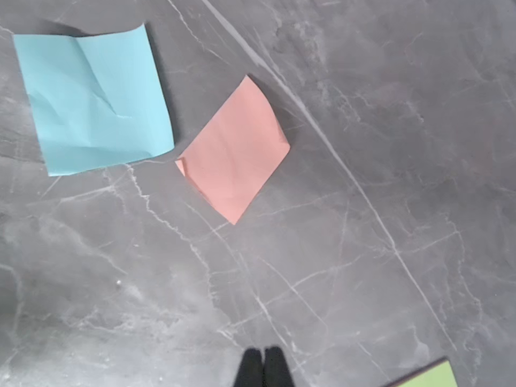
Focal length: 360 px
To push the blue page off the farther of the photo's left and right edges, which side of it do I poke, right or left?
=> left
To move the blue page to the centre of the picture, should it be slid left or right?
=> right
